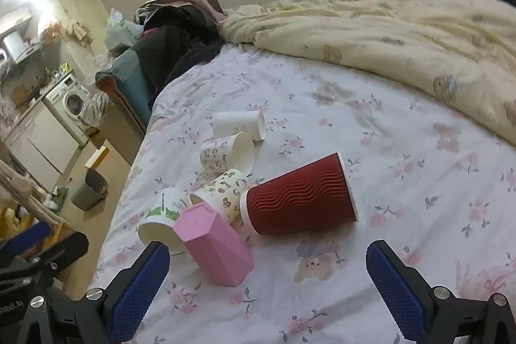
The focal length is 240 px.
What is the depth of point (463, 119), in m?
0.301
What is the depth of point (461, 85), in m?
0.291
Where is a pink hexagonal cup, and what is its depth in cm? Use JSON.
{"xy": [213, 243], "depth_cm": 23.0}
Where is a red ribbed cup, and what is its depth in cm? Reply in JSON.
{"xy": [312, 197], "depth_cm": 25.0}
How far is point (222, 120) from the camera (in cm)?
41.5
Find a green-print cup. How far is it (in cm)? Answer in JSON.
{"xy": [156, 227], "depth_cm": 29.3}
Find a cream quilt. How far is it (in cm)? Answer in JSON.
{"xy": [443, 37], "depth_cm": 39.5}
